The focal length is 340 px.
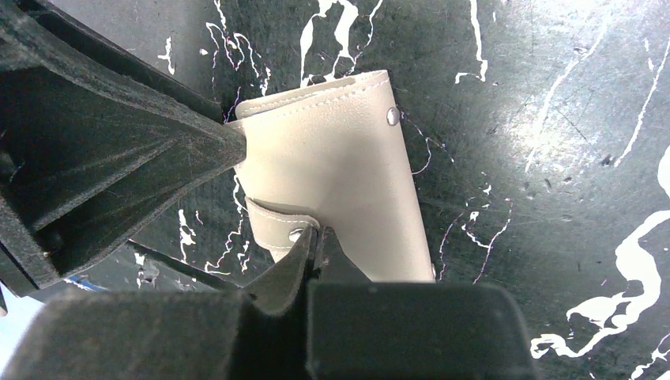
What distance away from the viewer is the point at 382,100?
12.0cm

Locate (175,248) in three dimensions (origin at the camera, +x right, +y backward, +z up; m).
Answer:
(-0.105, -0.222, -0.036)

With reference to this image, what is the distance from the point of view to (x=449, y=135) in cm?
13.3

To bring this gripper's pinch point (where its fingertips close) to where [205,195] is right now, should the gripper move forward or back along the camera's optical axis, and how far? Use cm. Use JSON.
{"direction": "forward", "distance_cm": 4.1}

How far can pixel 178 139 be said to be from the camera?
0.383 ft

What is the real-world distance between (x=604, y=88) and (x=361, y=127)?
0.263 feet

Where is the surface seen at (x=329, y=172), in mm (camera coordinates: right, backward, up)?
(-3, -137, 8)

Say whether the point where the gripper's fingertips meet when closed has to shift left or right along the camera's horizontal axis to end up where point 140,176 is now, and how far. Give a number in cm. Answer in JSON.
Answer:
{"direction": "left", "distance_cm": 5.8}

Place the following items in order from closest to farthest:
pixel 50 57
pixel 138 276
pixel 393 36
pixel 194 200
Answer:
pixel 50 57 < pixel 393 36 < pixel 194 200 < pixel 138 276

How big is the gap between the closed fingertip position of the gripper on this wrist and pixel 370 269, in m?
0.028

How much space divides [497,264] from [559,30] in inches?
3.76

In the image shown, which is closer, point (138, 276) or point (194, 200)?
point (194, 200)

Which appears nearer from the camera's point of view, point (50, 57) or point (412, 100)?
point (50, 57)

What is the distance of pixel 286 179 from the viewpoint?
14.5 cm

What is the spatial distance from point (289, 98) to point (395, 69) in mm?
44

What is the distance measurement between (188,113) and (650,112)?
0.151 metres

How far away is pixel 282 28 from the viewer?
5.25 inches

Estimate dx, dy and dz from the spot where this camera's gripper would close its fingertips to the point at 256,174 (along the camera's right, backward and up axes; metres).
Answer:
(-0.027, -0.001, 0.026)

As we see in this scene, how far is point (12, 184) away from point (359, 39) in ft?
0.375

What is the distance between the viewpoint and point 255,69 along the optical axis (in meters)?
0.145

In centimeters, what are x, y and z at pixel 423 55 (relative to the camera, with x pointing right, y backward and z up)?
(3.1, -12.3, 4.9)

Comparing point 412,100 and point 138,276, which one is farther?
point 138,276

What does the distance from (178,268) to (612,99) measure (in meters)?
0.248

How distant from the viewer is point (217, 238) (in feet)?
0.669

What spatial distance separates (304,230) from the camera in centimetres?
13.7

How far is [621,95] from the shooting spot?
0.110m

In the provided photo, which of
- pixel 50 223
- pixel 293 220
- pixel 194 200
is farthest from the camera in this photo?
pixel 194 200
